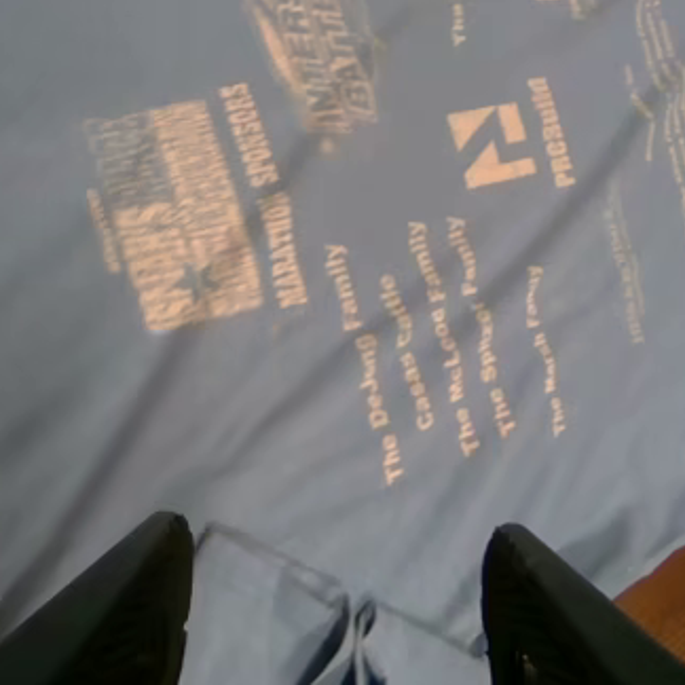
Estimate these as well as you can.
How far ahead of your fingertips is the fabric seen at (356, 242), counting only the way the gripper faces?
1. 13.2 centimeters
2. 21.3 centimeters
2.
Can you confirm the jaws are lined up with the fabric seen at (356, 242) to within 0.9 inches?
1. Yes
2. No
2.
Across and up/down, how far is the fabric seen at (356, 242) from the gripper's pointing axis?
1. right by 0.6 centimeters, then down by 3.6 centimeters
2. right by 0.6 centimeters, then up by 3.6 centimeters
1.
